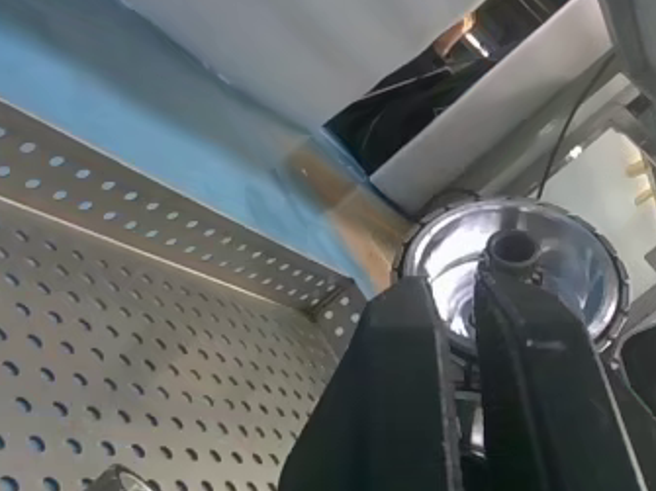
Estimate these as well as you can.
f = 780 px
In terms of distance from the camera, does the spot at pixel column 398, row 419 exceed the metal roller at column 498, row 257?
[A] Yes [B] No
[B] No
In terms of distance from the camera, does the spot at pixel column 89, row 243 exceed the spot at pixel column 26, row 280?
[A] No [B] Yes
[B] Yes
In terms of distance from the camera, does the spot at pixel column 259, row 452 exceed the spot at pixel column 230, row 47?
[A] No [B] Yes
[A] No
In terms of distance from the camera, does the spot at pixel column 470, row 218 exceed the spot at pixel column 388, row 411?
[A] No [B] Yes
[B] Yes
